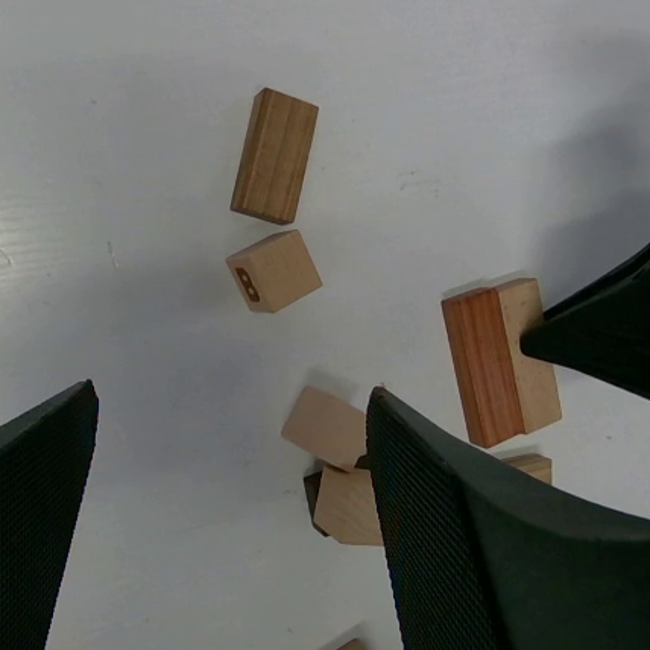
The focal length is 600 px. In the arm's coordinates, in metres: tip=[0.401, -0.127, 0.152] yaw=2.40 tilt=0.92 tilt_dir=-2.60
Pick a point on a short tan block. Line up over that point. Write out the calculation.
Short tan block: pixel (275, 274)
Spot straight below the gripper: (139, 356)
Gap right in the image ≈ 0.057 m
Gap up in the image ≈ 0.039 m
Image right, in the arm's axes = (cos(yaw), sin(yaw)) = (cos(2.40), sin(2.40)) = (-0.737, 0.675)
Image up, in the arm's axes = (-sin(yaw), cos(yaw)) = (-0.675, -0.737)
Move = gap right · image right + gap up · image up = 0.057 · (-0.737, 0.675) + 0.039 · (-0.675, -0.737) = (-0.068, 0.010) m
Goal = tip + move = (0.401, -0.127) + (-0.068, 0.010) = (0.333, -0.117) m
Distance to move = √((-0.068)² + 0.010²) = 0.069 m
Already lined up (within 0.02 m)? 0.069 ≥ 0.02, so no
